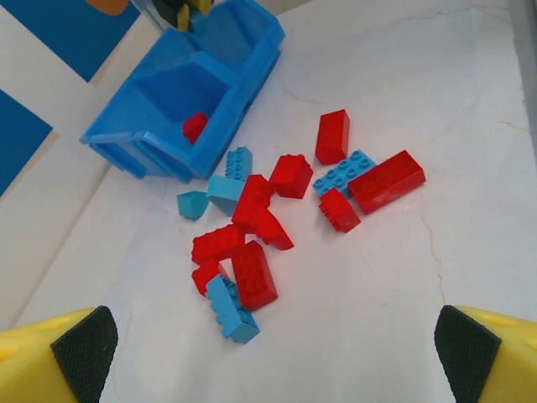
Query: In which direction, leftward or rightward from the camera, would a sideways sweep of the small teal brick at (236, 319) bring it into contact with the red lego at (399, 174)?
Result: Rightward
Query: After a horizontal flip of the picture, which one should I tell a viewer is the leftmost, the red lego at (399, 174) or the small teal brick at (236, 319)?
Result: The red lego
